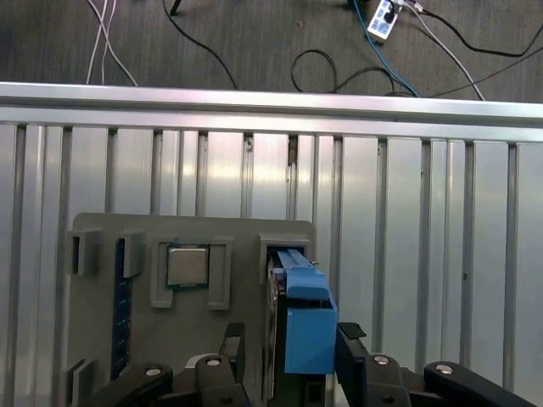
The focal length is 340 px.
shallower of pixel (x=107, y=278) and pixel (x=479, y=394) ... Pixel (x=479, y=394).
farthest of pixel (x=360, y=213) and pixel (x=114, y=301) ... Pixel (x=360, y=213).
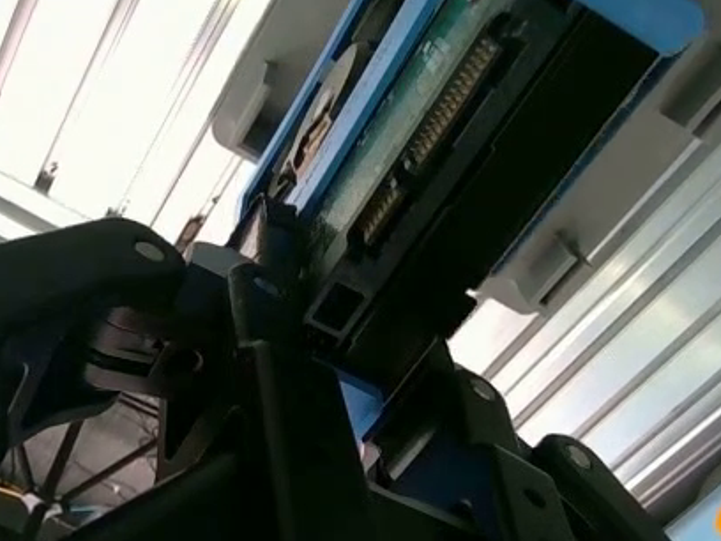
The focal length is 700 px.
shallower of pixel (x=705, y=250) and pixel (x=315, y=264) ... Pixel (x=315, y=264).
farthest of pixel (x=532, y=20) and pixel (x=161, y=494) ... Pixel (x=532, y=20).
